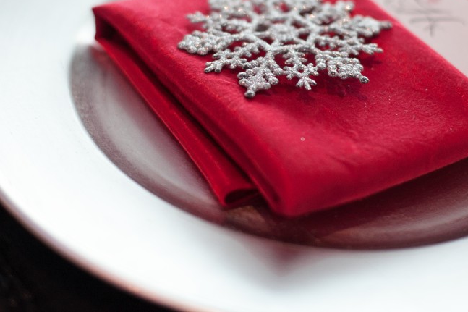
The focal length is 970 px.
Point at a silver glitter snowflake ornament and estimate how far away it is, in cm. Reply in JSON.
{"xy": [282, 36], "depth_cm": 43.4}
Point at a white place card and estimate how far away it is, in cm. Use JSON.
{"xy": [445, 21], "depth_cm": 47.0}
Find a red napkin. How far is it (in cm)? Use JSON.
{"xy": [312, 121], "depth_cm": 39.2}
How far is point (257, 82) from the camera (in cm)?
40.1
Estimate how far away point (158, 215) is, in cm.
36.9
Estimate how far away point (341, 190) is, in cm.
37.1
